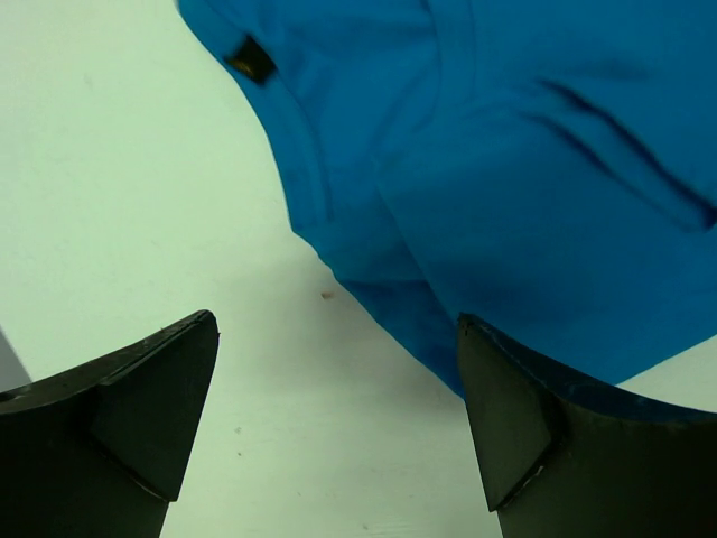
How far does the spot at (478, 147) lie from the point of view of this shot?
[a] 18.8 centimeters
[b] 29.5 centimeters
a
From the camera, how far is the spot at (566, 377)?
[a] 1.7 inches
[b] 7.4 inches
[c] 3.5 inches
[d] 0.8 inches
c
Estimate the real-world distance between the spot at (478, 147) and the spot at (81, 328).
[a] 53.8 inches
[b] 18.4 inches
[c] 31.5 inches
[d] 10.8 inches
d
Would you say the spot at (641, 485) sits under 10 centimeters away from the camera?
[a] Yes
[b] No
a
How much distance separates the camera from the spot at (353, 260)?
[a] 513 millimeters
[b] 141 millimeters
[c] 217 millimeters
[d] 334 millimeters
c
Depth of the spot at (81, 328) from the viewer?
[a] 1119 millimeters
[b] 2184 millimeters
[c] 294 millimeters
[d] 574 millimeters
c
